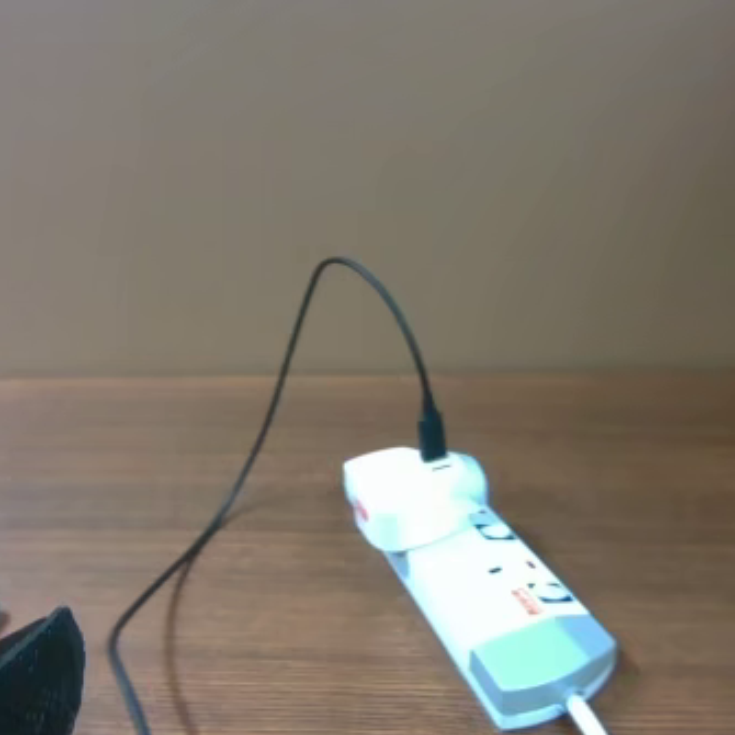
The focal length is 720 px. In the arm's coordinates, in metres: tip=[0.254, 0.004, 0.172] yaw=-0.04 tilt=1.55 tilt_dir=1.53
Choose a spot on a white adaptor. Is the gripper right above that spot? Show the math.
White adaptor: at (532, 650)
Going straight down, the gripper lands: below the picture
Error right in the picture: about 0.043 m
Error up in the picture: about 0.162 m
Picture right, in the arm's axes = (cos(yaw), sin(yaw)) = (cos(-0.04), sin(-0.04)) = (0.999, -0.040)
Picture up, in the arm's axes = (-sin(yaw), cos(yaw)) = (0.040, 0.999)
Move = error right * picture right + error up * picture up = 0.043 * (0.999, -0.040) + 0.162 * (0.040, 0.999) = (0.049, 0.160) m
Goal = tip + move = (0.254, 0.004) + (0.049, 0.160) = (0.303, 0.164) m
Length of the move = sqrt(0.049^2 + 0.160^2) = 0.167 m
Lined up (within 0.02 m)? 0.167 >= 0.02, so no
